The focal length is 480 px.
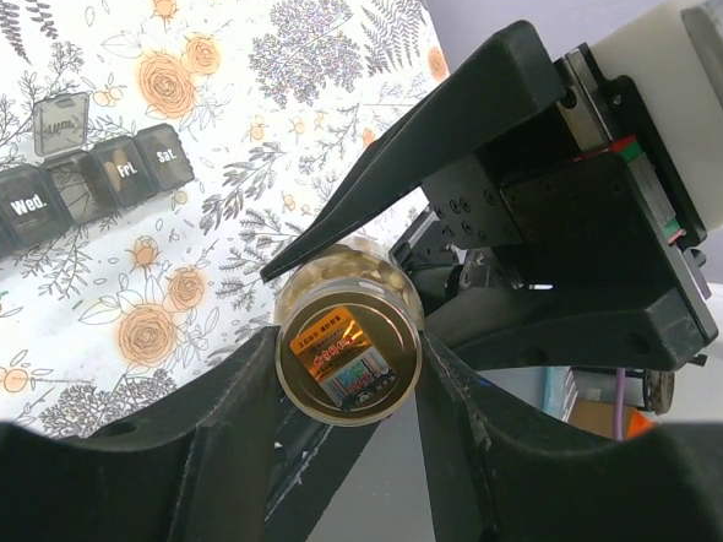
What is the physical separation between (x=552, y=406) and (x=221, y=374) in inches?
33.68

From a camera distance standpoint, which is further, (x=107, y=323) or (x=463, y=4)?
(x=463, y=4)

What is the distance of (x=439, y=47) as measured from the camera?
0.59m

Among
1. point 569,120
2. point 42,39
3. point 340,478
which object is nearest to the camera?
point 569,120

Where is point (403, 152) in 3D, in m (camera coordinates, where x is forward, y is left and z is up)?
(0.146, -0.013, 0.036)

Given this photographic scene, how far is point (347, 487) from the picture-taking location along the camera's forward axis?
18.20 inches

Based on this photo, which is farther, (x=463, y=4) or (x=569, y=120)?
(x=463, y=4)

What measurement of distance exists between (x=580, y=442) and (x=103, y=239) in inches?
11.92

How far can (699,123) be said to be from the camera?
11.4 centimetres

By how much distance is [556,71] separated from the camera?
0.380ft

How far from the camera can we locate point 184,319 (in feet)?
1.10

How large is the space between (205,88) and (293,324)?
0.29 m

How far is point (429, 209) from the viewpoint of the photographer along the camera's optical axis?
573mm

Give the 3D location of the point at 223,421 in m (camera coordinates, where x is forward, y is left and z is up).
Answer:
(0.081, 0.024, -0.026)

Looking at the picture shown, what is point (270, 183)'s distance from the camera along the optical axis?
15.59 inches

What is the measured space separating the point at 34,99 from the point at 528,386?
0.76 m

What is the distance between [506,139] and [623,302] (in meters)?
0.06

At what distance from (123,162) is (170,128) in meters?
0.04

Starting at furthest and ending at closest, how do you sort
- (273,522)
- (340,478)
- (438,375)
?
(340,478), (273,522), (438,375)

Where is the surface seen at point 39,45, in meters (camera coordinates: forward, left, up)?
(0.273, 0.185, 0.129)

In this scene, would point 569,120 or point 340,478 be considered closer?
point 569,120

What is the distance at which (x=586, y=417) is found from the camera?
2.16 meters

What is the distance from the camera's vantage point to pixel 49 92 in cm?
27.6
